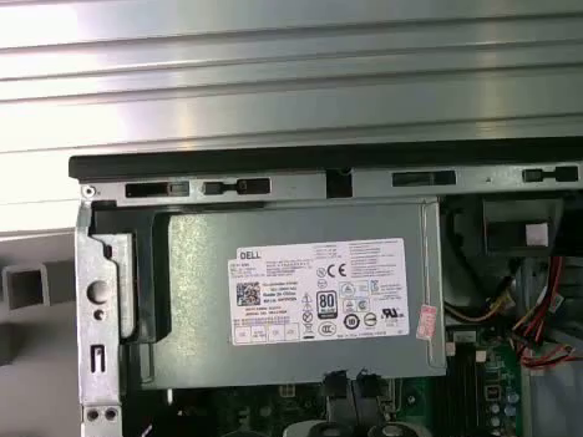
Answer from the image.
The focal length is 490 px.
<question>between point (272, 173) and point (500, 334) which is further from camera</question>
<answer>point (500, 334)</answer>
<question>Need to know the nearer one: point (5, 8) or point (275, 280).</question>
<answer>point (275, 280)</answer>
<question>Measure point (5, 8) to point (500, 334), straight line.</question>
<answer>about 443 mm</answer>
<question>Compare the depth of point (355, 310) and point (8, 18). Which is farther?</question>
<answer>point (8, 18)</answer>
